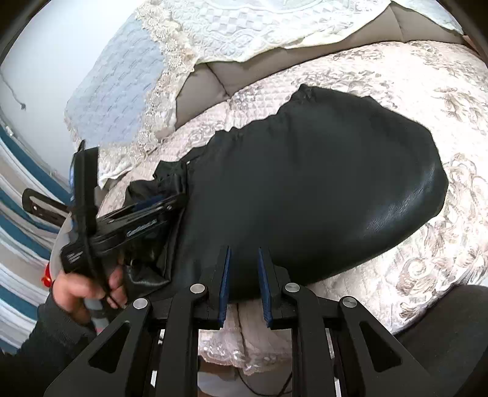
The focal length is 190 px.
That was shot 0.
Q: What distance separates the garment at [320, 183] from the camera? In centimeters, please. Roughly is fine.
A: 15 centimetres.
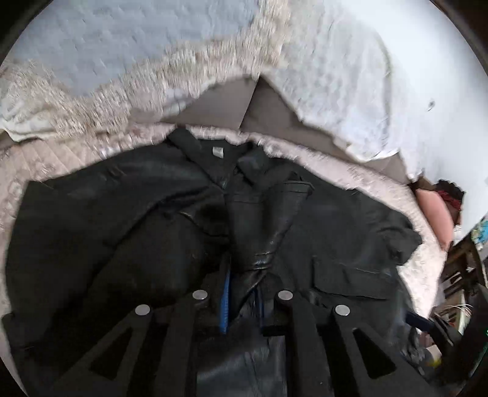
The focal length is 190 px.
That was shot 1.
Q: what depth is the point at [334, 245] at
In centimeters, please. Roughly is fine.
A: 28 centimetres.
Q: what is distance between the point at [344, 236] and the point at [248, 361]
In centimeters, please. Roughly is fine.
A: 27 centimetres.
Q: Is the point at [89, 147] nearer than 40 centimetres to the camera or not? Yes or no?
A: Yes.
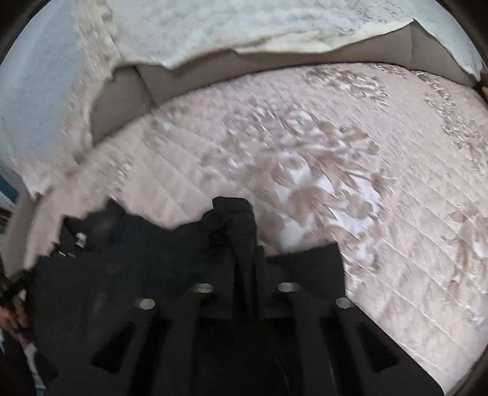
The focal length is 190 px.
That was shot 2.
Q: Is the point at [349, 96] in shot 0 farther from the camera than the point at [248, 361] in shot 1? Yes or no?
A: Yes.
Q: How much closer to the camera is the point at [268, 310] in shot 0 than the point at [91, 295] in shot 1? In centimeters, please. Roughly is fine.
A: 4 centimetres.
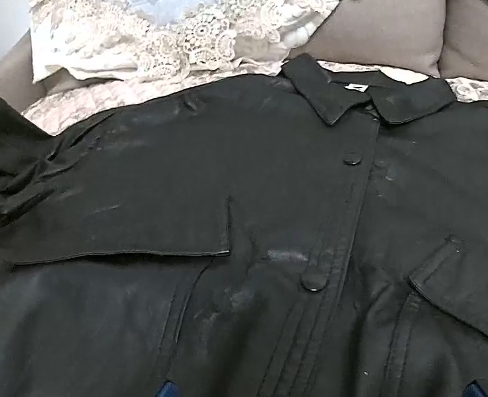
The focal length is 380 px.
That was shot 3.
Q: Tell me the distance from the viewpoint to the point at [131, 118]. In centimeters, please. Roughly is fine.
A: 40 centimetres.
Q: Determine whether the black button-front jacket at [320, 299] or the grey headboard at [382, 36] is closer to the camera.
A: The black button-front jacket.
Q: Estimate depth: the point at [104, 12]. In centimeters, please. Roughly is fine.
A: 54 centimetres.
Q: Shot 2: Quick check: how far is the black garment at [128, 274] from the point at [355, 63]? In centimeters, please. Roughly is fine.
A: 54 centimetres.
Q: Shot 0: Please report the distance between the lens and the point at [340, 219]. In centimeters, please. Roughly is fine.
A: 12 centimetres.
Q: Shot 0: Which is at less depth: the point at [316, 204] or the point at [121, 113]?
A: The point at [316, 204].
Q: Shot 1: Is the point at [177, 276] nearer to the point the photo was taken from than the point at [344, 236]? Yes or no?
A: Yes.
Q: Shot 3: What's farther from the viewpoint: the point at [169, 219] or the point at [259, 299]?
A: The point at [169, 219].
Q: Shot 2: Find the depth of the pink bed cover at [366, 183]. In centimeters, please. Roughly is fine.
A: 14 centimetres.
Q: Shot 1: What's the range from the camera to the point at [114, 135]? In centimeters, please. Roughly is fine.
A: 26 centimetres.
